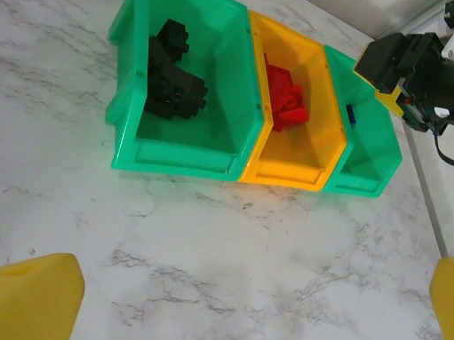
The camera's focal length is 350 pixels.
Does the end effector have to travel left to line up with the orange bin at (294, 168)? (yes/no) no
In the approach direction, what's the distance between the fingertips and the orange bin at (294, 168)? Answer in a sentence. The approach-axis offset between the TCP and the orange bin at (294, 168) is 257 mm.
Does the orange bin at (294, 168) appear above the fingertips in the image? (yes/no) Yes.
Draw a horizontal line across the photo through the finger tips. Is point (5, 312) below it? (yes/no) Yes.
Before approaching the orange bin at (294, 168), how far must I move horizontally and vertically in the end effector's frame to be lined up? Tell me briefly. It's 39 mm to the right and 115 mm down.
